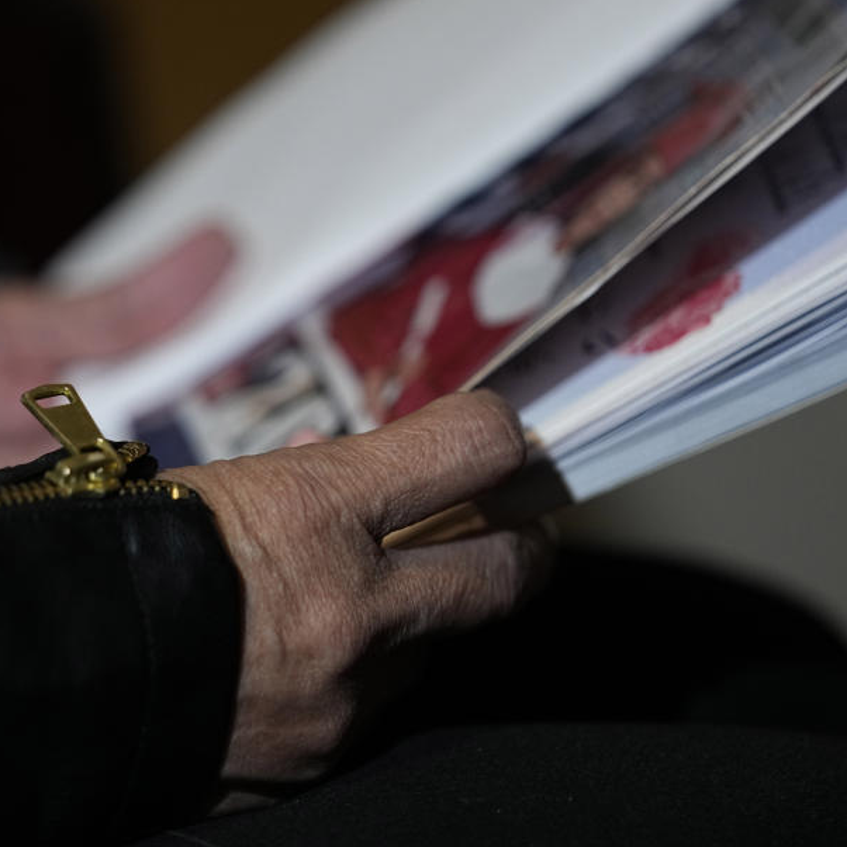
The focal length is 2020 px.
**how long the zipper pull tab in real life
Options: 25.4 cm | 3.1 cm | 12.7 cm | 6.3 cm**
3.1 cm

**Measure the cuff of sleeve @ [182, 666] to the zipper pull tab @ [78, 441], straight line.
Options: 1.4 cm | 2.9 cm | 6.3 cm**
6.3 cm

